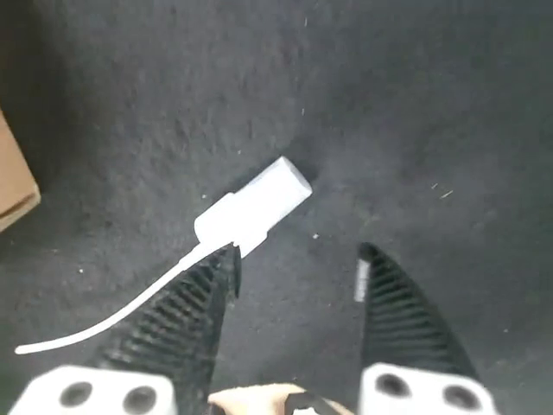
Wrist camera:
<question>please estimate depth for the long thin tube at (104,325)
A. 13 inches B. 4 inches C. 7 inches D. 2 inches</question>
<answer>C</answer>
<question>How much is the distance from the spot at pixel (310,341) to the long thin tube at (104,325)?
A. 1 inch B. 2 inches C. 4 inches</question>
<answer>C</answer>
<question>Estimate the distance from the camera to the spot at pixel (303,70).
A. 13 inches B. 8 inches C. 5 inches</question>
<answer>C</answer>
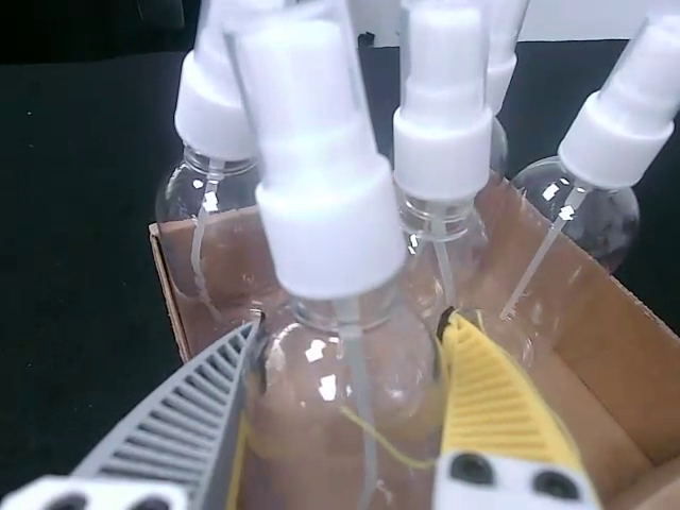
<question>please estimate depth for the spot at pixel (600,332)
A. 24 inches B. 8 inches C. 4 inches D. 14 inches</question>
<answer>B</answer>
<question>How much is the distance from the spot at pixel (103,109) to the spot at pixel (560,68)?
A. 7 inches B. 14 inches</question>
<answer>B</answer>
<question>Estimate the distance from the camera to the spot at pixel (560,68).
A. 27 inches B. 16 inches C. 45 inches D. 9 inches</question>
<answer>B</answer>
